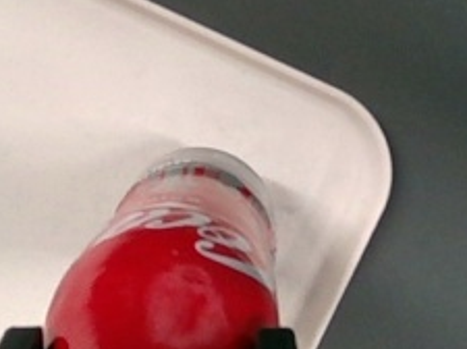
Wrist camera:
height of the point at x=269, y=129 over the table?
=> 0.0 cm
